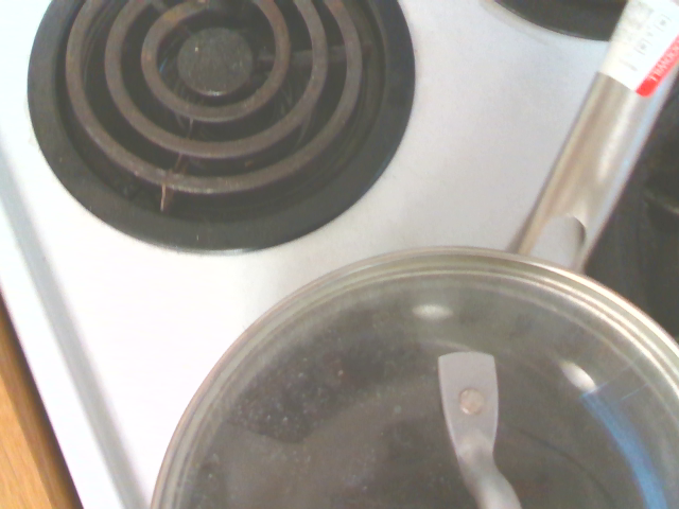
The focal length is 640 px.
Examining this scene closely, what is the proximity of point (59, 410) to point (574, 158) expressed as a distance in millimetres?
227

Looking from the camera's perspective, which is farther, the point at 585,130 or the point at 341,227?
the point at 341,227

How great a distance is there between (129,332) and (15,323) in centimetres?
4.8

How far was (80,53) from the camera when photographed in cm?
30.2

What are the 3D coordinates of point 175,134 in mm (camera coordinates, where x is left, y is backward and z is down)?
(77, -300, -53)

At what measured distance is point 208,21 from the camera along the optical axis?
0.311m

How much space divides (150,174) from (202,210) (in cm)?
2.7

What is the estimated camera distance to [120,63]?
0.301 m

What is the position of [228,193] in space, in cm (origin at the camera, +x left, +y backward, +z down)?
(5.0, -28.8, -2.5)

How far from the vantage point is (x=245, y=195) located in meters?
0.291

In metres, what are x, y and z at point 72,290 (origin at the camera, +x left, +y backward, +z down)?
(0.119, -0.288, 0.018)

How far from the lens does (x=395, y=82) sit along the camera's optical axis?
310 millimetres

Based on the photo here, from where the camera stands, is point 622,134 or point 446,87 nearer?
point 622,134

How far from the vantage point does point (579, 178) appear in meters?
0.215

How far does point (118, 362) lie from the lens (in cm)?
28.3

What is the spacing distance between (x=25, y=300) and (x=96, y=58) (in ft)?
0.381

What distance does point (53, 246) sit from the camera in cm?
29.2

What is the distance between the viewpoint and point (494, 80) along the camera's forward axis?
0.316 metres

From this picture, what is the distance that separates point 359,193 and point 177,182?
0.082 metres

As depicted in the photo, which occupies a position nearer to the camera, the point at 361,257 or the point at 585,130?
the point at 585,130

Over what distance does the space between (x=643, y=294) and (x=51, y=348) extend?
25.8 centimetres
